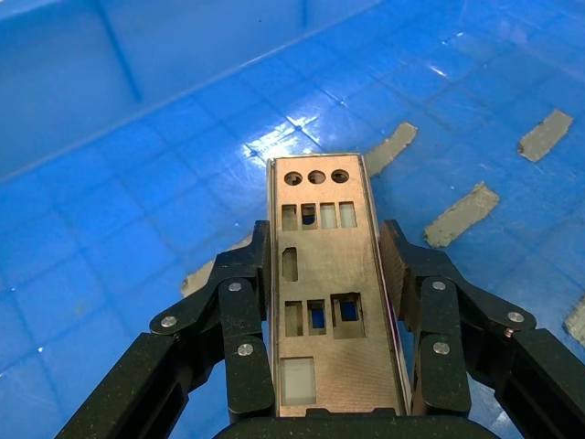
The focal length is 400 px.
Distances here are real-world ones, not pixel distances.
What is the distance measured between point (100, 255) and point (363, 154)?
0.130 metres

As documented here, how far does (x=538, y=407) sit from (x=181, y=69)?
0.208 meters

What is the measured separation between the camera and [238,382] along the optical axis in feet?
0.275

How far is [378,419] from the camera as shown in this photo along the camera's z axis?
2.71 inches

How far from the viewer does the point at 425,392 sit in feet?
0.263

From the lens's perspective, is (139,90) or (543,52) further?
(543,52)

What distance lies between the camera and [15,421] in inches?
5.26

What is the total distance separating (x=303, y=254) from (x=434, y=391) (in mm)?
88

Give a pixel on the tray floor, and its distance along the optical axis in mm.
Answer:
(84,206), 183 mm

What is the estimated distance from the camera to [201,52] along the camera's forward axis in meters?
0.213

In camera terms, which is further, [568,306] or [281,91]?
[281,91]

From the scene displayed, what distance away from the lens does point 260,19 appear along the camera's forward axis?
0.222 metres

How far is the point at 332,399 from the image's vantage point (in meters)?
0.130

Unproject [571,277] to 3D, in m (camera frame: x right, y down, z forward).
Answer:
(0.117, 0.024, 0.163)

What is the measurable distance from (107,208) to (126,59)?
2.81 inches

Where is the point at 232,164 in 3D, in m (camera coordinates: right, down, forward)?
(-0.029, -0.027, 0.196)

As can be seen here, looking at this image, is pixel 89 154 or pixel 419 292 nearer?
pixel 419 292

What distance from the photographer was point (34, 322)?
0.153 m
